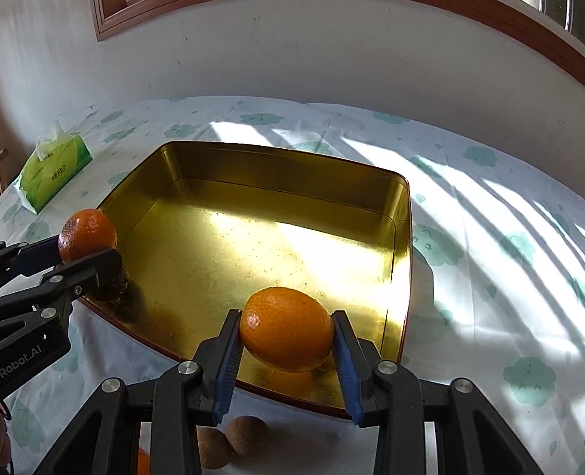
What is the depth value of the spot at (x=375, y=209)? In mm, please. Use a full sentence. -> The spot at (x=375, y=209) appears at a camera distance of 229 mm.
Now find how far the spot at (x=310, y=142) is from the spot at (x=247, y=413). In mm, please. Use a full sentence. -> The straight-line distance between the spot at (x=247, y=413) and the spot at (x=310, y=142) is 296 mm.
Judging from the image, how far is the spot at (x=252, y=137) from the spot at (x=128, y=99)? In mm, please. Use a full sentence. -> The distance from the spot at (x=252, y=137) to the spot at (x=128, y=99) is 658 mm.
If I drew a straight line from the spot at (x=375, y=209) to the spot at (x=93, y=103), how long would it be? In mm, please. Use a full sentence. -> The real-world distance between the spot at (x=375, y=209) and the spot at (x=93, y=103) is approximately 1072 mm.
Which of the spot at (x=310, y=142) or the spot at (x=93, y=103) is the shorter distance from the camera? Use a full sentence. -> Between the spot at (x=310, y=142) and the spot at (x=93, y=103), the one more in the foreground is the spot at (x=310, y=142).
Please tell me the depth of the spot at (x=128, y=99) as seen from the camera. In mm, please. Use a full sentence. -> From the look of it, the spot at (x=128, y=99) is 656 mm from the camera.
